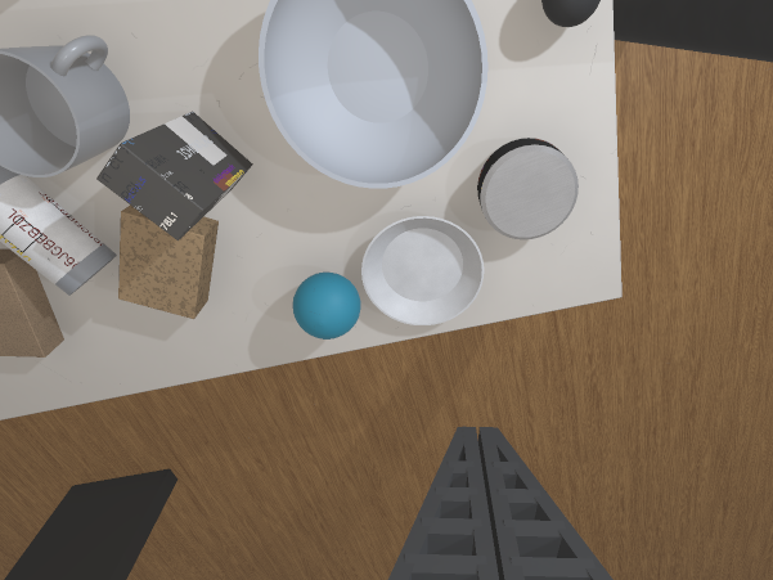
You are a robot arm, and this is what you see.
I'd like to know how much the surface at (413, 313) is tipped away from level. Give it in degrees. ~46 deg.
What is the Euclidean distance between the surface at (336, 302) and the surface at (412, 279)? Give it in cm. ~9.0 centimeters.
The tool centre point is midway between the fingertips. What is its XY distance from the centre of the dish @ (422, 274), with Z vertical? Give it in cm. ~15.2 centimeters.
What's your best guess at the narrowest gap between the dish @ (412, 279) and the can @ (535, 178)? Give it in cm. ~2.2 centimeters.
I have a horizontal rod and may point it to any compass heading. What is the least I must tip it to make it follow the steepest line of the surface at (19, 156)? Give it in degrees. ~89 deg.
